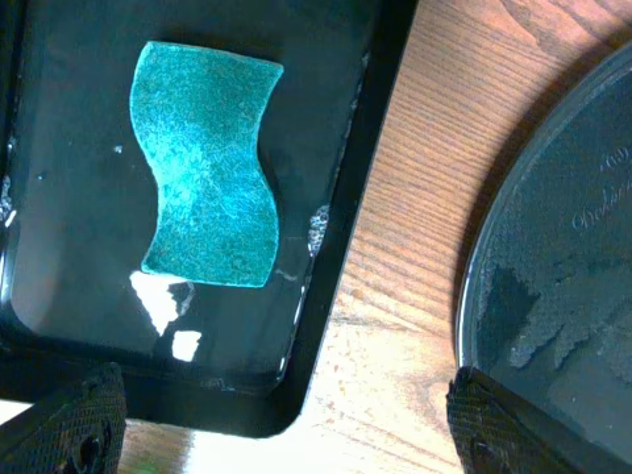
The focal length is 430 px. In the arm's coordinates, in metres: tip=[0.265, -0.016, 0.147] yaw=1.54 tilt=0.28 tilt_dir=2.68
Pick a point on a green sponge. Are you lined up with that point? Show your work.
Green sponge: at (200, 87)
Where the gripper would land: (256, 251)
Gap right in the image: about -0.027 m
Gap up in the image: about 0.081 m
Image right, in the arm's axes = (cos(yaw), sin(yaw)) = (cos(1.54), sin(1.54)) = (0.031, 1.000)
Image up, in the arm's axes = (-sin(yaw), cos(yaw)) = (-1.000, 0.031)
Move = gap right * image right + gap up * image up = -0.027 * (0.031, 1.000) + 0.081 * (-1.000, 0.031) = (-0.082, -0.024) m
New position = tip + move = (0.265, -0.016) + (-0.082, -0.024) = (0.183, -0.040) m
Distance to move = sqrt((-0.082)^2 + (-0.024)^2) = 0.085 m
Lined up (within 0.02 m)? 0.085 >= 0.02, so no
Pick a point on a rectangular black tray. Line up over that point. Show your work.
Rectangular black tray: at (4, 360)
Where the gripper would land: (256, 251)
Gap right in the image: about -0.140 m
Gap up in the image: about -0.064 m
Image right, in the arm's axes = (cos(yaw), sin(yaw)) = (cos(1.54), sin(1.54)) = (0.031, 1.000)
Image up, in the arm's axes = (-sin(yaw), cos(yaw)) = (-1.000, 0.031)
Move = gap right * image right + gap up * image up = -0.140 * (0.031, 1.000) + (-0.064) * (-1.000, 0.031) = (0.060, -0.142) m
New position = tip + move = (0.265, -0.016) + (0.060, -0.142) = (0.325, -0.158) m
Distance to move = sqrt(0.060^2 + (-0.142)^2) = 0.154 m
Already lined up (within 0.02 m)? 0.154 >= 0.02, so no
